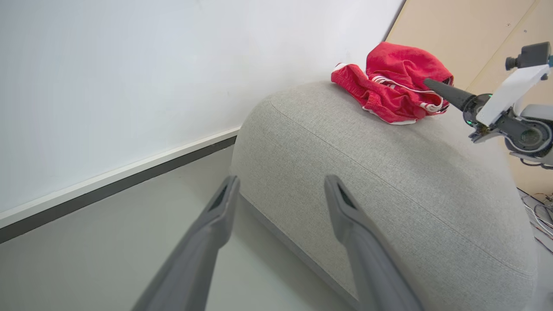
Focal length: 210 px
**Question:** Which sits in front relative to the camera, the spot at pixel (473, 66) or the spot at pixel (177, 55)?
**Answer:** Closer: the spot at pixel (177, 55)

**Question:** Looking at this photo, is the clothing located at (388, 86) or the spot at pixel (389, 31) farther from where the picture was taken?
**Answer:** The spot at pixel (389, 31), by depth.

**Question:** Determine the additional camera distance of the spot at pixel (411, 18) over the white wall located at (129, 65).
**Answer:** Around 907 millimeters, I think.

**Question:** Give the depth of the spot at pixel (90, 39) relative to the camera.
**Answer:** Its depth is about 324 millimeters.

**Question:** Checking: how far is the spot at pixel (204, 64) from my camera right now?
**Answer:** Looks like 514 millimeters.

